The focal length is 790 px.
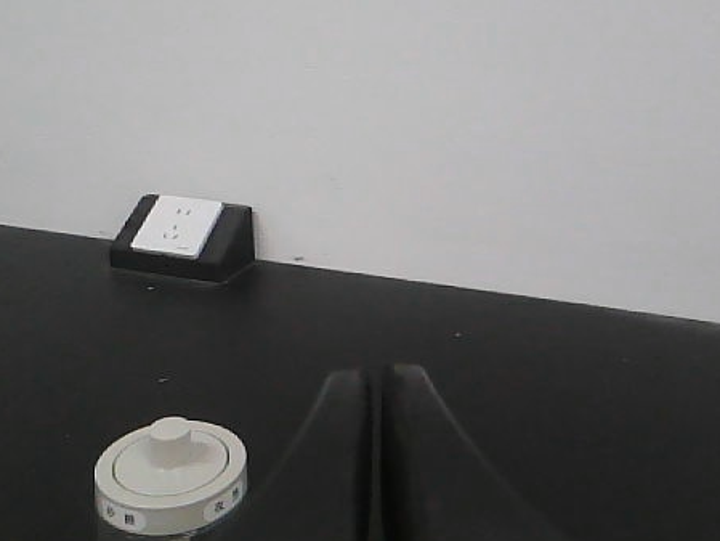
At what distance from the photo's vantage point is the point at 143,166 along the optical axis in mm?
993

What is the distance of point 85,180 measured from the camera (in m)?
1.028

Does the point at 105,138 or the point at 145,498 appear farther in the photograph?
the point at 105,138

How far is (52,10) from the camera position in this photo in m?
0.954

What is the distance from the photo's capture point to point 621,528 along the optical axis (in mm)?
526

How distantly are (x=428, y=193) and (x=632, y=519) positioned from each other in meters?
0.441

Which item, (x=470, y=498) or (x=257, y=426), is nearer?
(x=470, y=498)

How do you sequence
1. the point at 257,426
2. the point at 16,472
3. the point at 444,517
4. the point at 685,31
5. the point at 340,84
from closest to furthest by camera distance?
the point at 444,517, the point at 16,472, the point at 257,426, the point at 685,31, the point at 340,84

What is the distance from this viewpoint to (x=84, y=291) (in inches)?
34.50

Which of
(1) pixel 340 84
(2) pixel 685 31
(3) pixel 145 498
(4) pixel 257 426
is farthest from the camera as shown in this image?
(1) pixel 340 84

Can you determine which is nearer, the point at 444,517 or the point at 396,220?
the point at 444,517

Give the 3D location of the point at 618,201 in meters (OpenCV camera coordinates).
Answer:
(0.269, -0.072, 0.823)

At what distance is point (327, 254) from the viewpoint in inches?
37.44

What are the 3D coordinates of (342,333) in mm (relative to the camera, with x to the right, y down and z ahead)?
(-17, 61, 784)

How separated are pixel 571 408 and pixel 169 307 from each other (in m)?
0.421

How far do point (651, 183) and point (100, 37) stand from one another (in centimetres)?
65.5

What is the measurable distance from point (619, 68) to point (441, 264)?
0.285 metres

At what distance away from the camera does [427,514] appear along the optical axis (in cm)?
8.1

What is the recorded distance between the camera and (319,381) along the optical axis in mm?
698

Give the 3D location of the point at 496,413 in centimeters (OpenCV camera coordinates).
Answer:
(11.1, 11.6, 65.5)

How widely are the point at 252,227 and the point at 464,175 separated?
27.2 centimetres

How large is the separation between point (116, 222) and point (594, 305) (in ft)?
1.983

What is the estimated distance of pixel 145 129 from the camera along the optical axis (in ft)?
3.191
